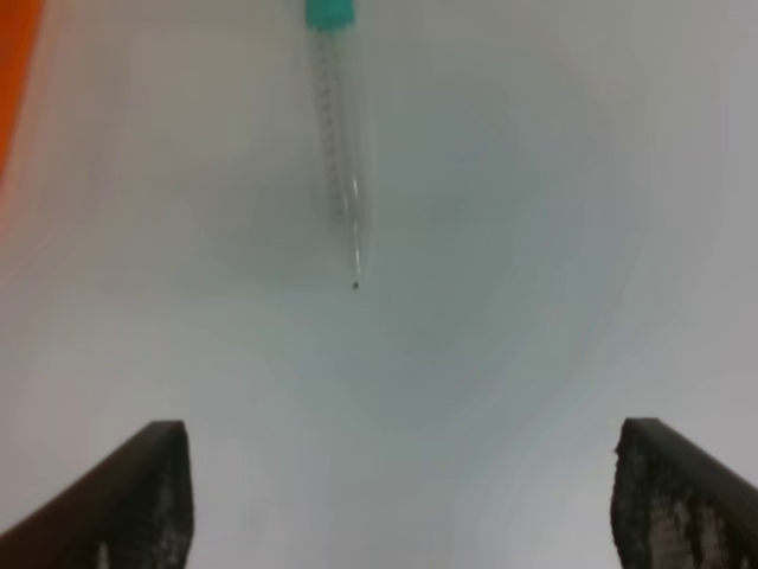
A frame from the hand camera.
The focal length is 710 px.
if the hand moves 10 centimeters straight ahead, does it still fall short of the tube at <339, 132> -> yes
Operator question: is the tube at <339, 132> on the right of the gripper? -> no
